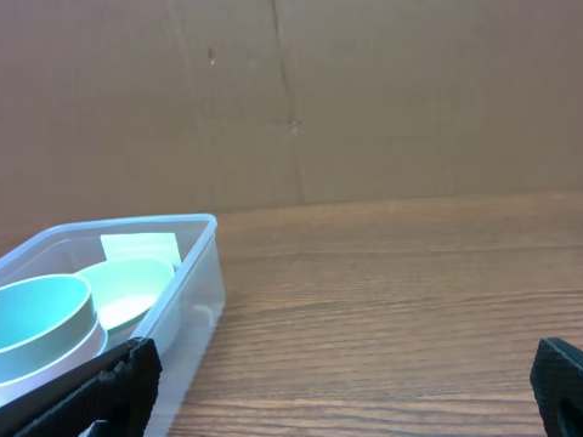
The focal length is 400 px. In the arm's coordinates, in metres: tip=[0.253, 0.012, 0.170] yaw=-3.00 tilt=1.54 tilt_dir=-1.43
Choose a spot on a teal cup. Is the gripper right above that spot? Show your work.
Teal cup: pixel (21, 325)
Going straight down, the gripper lands: below the picture
Gap right in the picture ≈ -0.220 m
Gap up in the picture ≈ 0.127 m
Picture right, in the arm's axes = (cos(yaw), sin(yaw)) = (cos(-3.00), sin(-3.00)) = (-0.990, -0.141)
Picture up, in the arm's axes = (-sin(yaw), cos(yaw)) = (0.141, -0.990)
Move = gap right × picture right + gap up × picture up = -0.220 × (-0.990, -0.141) + 0.127 × (0.141, -0.990) = (0.236, -0.095) m
Target = tip + move = (0.253, 0.012) + (0.236, -0.095) = (0.489, -0.083) m
Length of the move = √(0.236² + (-0.095)²) = 0.254 m
Lined up (within 0.02 m)? 0.254 ≥ 0.02, so no
